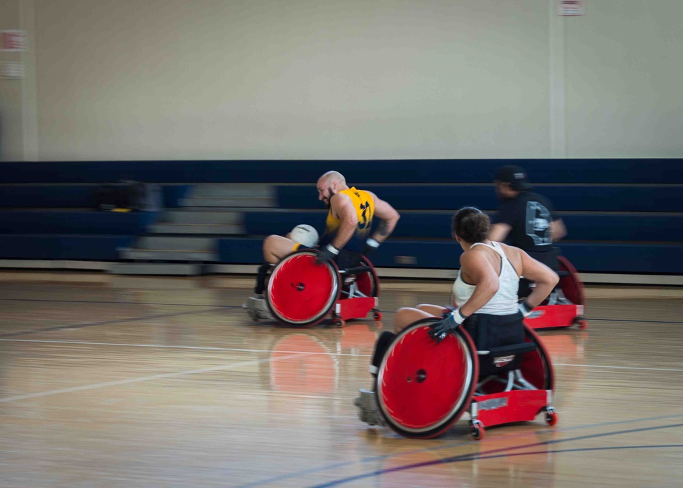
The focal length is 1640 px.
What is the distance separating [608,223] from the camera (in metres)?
16.7

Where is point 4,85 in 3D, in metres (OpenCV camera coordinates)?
(-4.67, -2.19, 22.78)

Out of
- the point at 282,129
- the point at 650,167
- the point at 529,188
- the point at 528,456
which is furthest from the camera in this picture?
the point at 282,129

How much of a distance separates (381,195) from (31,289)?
168 inches

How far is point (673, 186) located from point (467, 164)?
2699mm

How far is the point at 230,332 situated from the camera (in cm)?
1162

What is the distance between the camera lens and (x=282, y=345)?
10.6 m

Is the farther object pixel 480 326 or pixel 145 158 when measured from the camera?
pixel 145 158

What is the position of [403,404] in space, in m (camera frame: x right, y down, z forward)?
(0.24, 0.63, 6.50)

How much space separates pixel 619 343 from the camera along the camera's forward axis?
10.6 metres

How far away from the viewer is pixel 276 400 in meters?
7.92

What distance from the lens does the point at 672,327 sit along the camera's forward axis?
1170 cm

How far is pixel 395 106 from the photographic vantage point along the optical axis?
792 inches

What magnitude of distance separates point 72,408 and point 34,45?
15.7 m

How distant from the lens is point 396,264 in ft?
57.3

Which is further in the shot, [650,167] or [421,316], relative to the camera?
[650,167]

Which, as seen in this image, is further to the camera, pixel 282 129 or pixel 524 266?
pixel 282 129

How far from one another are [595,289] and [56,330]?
5947 mm

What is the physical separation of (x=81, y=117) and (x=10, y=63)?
1.26 metres

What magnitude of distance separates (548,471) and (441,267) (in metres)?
11.4

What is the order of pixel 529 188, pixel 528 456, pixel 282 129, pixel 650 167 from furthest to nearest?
pixel 282 129
pixel 650 167
pixel 529 188
pixel 528 456

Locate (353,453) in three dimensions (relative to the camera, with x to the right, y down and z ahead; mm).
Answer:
(44, 799, 6273)

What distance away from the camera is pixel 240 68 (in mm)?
21328
